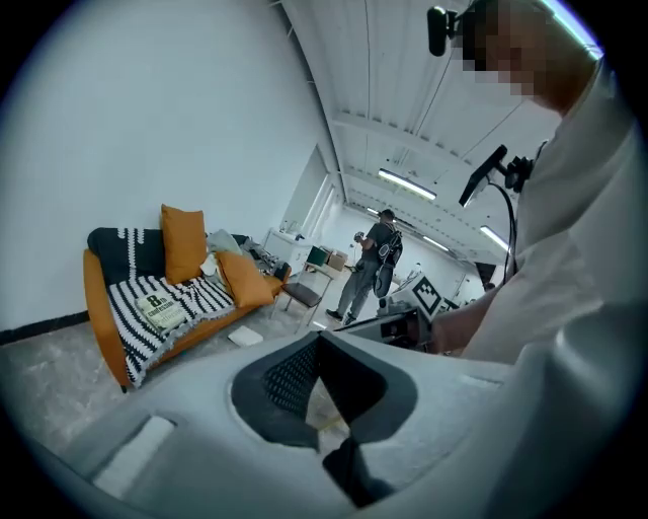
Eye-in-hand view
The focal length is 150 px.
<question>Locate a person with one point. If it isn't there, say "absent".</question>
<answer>(370, 266)</answer>
